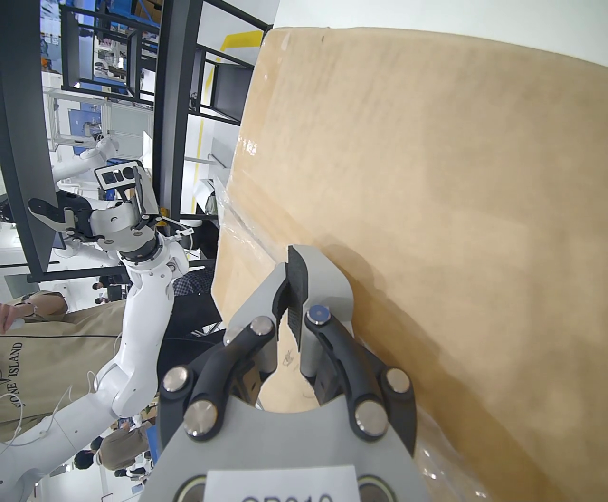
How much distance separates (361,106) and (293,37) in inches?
2.93

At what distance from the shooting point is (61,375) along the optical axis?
648 mm

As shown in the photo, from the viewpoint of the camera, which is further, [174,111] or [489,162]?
[174,111]

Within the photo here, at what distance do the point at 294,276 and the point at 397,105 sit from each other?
0.273ft

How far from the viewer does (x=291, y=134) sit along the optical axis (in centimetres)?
13.6

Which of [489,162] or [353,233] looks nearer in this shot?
[489,162]

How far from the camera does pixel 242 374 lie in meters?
0.073

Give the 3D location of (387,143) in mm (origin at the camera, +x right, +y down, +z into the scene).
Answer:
(38, -44, 92)

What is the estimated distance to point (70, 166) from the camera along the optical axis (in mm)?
1199

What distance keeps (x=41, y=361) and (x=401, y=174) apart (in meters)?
1.015

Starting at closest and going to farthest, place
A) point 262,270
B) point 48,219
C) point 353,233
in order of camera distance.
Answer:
1. point 353,233
2. point 262,270
3. point 48,219

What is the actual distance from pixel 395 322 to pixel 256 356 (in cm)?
5.9

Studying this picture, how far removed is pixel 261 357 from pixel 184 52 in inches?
25.81

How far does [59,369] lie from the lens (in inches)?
25.71

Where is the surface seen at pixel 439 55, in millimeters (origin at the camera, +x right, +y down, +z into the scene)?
(51, -69, 74)

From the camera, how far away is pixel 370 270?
10.4cm

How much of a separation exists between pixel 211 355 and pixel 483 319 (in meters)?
0.090

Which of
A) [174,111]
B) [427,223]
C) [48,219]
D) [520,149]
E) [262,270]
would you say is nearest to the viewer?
[520,149]

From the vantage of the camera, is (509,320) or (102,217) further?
(102,217)

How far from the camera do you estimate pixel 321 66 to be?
4.49 inches

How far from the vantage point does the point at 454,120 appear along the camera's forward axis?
0.073m

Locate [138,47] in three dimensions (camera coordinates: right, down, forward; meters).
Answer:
(-0.855, -1.123, 1.162)

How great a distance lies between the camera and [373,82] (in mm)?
94
